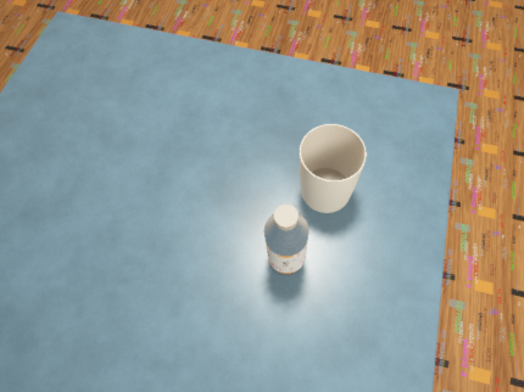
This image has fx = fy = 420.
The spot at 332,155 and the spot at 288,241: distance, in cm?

roughly 22.6 cm

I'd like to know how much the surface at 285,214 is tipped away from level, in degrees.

roughly 0°

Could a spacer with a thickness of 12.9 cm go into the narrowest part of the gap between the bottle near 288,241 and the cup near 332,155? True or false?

false

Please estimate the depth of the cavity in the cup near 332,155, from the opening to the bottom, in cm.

roughly 13.1 cm

